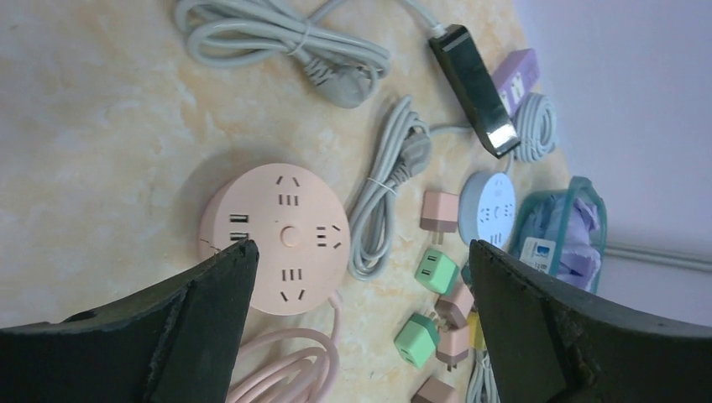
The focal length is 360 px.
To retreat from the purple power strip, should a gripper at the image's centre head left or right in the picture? Left
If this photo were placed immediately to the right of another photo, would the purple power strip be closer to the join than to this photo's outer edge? No
